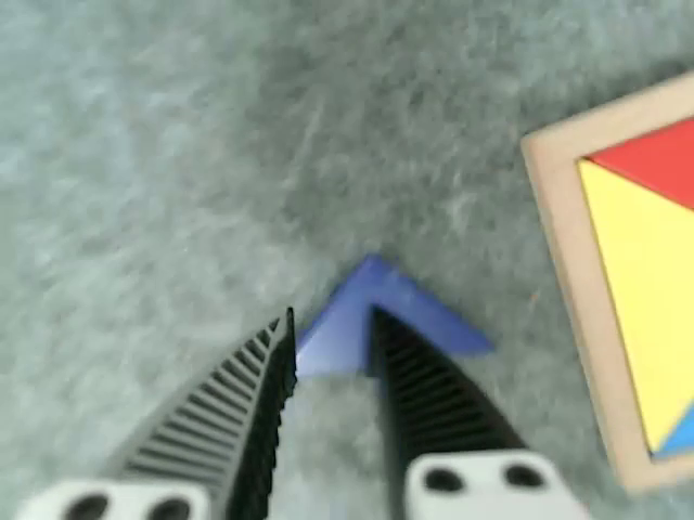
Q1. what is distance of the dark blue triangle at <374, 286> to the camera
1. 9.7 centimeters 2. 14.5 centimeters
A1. 2. 14.5 centimeters

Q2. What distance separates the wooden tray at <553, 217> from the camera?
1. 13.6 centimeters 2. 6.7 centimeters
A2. 1. 13.6 centimeters

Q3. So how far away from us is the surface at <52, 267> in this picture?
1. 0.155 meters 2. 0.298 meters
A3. 1. 0.155 meters

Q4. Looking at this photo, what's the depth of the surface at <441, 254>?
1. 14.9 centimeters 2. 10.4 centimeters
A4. 1. 14.9 centimeters

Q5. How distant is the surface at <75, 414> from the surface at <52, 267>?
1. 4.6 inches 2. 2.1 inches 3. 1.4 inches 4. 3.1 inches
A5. 2. 2.1 inches

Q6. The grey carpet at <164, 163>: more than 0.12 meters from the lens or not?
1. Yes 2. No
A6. 1. Yes

